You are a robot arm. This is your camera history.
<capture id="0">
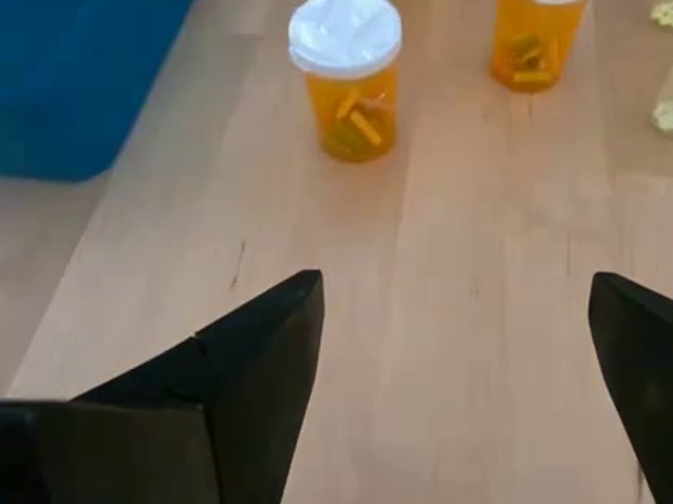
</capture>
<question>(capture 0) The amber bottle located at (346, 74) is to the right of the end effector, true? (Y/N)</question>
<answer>N</answer>
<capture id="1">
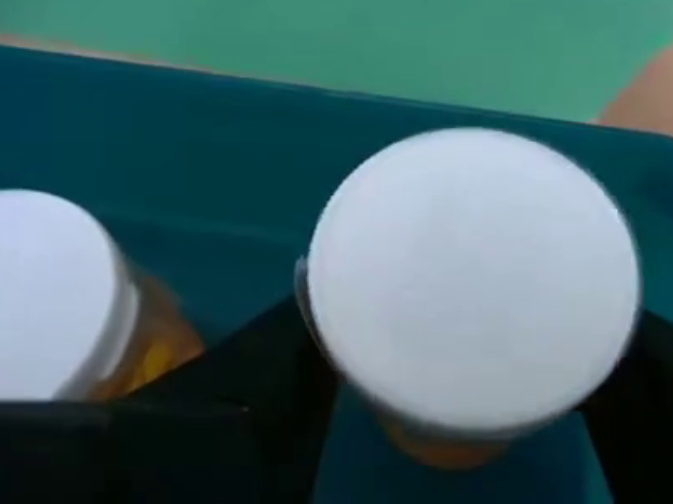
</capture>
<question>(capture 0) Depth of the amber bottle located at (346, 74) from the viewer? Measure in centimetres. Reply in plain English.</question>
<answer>Roughly 21.3cm.</answer>
